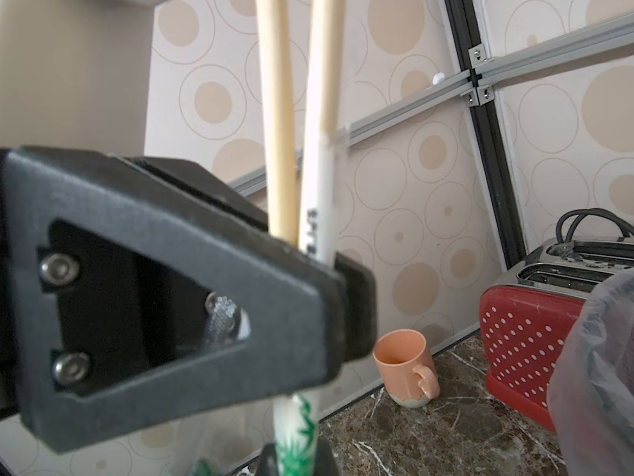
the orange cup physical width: 8.4 cm
